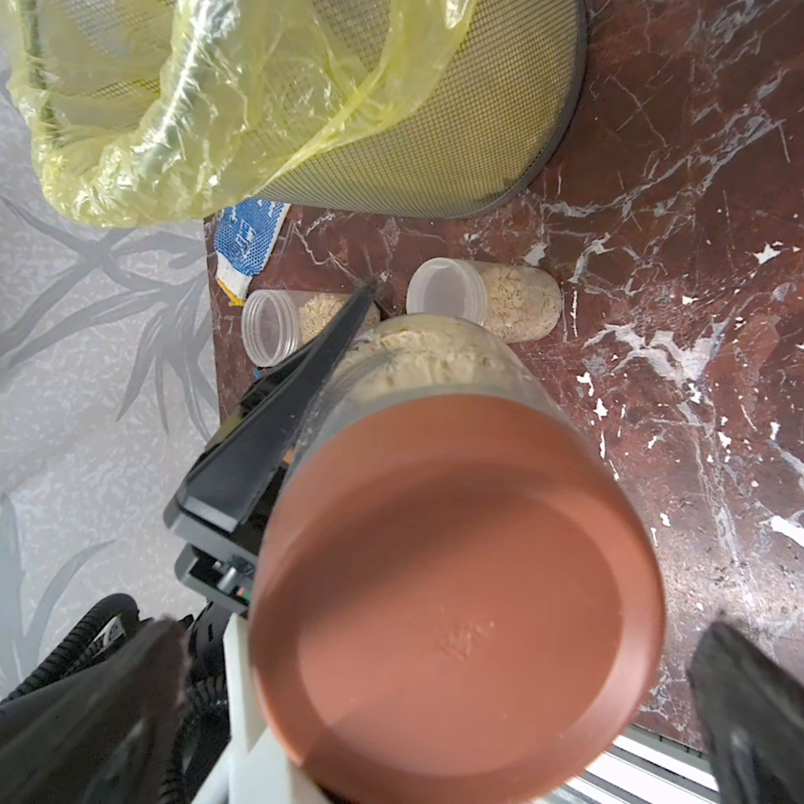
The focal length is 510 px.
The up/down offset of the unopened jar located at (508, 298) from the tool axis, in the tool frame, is 1.6 inches down.
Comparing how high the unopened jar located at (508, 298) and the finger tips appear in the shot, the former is higher.
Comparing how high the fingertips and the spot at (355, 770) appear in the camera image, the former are higher.
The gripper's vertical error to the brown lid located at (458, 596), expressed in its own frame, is 0.3 inches up.
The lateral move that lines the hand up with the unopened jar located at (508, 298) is 1.9 inches right.
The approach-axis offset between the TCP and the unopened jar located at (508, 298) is 10.7 inches.
